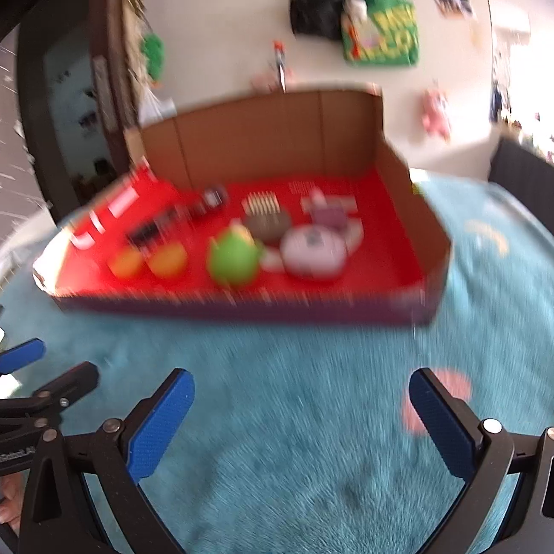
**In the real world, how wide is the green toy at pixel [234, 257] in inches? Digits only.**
1.7

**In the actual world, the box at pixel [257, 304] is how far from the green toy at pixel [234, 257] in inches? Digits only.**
2.3

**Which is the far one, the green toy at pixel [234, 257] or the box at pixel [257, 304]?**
green toy

